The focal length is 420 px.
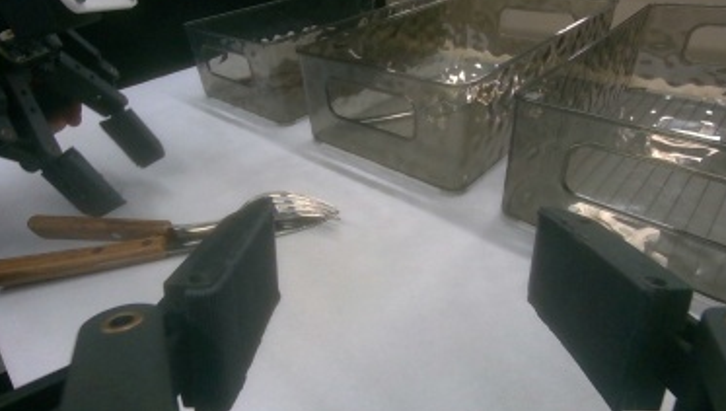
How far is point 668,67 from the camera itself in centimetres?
37.6

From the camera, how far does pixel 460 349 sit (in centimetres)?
19.0

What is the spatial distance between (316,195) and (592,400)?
20.0cm

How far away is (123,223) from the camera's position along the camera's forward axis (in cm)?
26.6

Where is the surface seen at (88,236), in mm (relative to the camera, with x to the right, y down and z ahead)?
(-176, 20, 270)

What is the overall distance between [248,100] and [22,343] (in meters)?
0.27

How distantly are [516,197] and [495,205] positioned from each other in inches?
1.07

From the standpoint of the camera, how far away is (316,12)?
54.9 cm

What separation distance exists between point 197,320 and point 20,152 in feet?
0.74

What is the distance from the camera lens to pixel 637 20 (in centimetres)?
34.7

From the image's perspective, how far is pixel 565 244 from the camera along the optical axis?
0.284ft

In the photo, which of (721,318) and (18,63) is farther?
(18,63)

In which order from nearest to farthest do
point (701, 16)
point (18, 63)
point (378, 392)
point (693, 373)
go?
1. point (693, 373)
2. point (378, 392)
3. point (18, 63)
4. point (701, 16)

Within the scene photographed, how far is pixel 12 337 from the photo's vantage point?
214 mm

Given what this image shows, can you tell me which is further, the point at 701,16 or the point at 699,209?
the point at 701,16

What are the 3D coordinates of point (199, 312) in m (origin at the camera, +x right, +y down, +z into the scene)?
(-0.025, 0.016, 0.065)

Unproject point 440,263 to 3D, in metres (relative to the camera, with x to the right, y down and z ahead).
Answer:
(0.043, 0.032, 0.235)

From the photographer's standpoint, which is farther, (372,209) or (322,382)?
(372,209)

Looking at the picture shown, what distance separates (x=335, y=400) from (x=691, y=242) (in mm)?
174

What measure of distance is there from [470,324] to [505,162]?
0.15 m

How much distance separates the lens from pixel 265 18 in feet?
1.64

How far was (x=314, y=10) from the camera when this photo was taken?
54.5cm

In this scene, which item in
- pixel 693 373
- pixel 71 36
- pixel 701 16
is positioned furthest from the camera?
pixel 701 16
